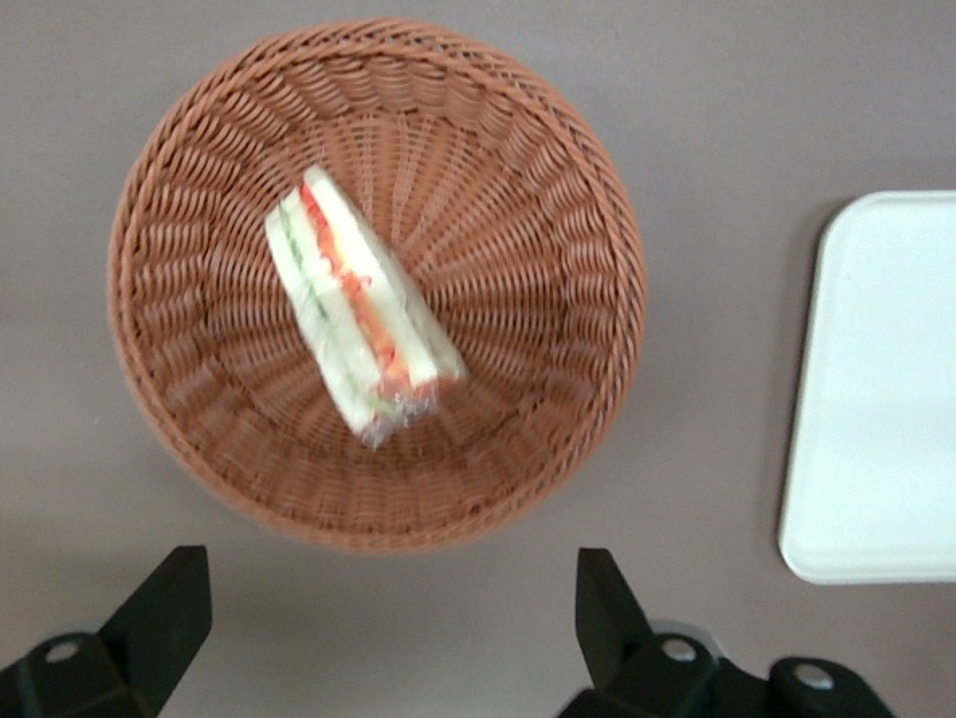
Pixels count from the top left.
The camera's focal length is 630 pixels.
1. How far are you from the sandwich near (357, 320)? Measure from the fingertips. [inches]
About 5.8 inches.
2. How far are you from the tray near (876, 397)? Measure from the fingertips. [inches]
About 15.3 inches.
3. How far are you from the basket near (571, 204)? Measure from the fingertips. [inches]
About 9.5 inches.
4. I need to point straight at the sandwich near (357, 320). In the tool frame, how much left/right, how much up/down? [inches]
Left: 1.1 inches and up: 1.9 inches.
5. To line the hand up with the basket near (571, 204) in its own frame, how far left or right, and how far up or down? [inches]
Right: 3.3 inches and up: 4.1 inches.
